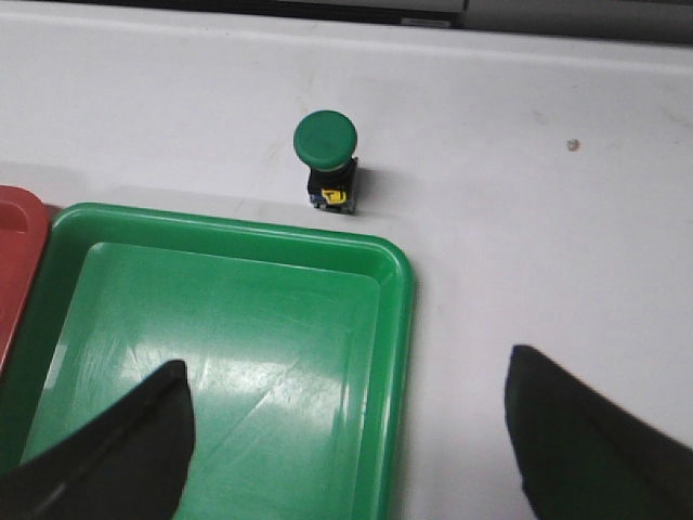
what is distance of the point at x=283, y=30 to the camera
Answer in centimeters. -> 44.0
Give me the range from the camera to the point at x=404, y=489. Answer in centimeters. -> 32.0
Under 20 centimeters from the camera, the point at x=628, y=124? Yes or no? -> No
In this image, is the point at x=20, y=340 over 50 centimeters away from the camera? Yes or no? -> No
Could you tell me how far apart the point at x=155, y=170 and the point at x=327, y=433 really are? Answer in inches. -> 9.0
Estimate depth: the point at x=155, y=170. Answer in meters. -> 0.404
